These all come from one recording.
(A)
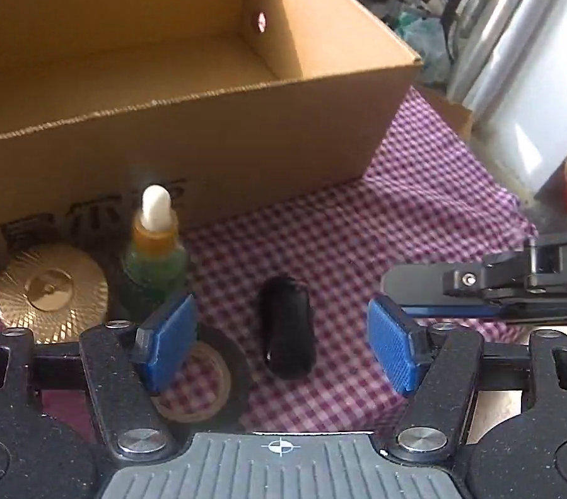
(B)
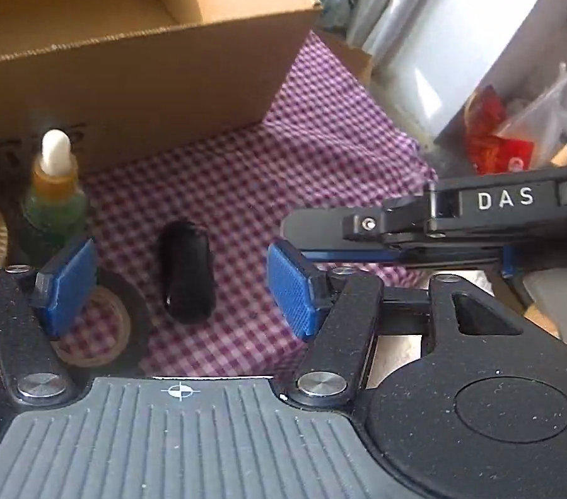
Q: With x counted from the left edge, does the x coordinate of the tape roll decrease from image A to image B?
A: yes
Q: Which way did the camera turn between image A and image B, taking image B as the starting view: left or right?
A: left
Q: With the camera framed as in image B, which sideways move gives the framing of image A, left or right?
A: left
